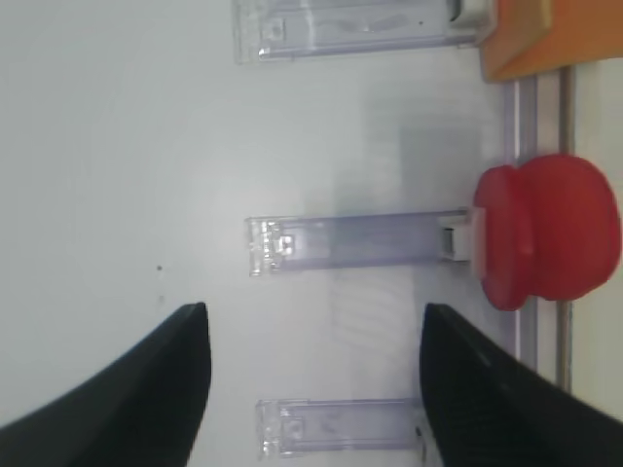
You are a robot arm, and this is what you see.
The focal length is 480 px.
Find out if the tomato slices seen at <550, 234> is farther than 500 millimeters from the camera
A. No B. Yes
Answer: A. No
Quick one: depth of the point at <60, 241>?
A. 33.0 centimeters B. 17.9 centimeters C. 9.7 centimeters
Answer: A. 33.0 centimeters
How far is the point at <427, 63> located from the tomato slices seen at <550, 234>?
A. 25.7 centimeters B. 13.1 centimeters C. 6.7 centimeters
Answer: B. 13.1 centimeters
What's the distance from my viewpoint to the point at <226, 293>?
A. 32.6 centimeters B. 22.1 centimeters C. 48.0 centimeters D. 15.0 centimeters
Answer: A. 32.6 centimeters
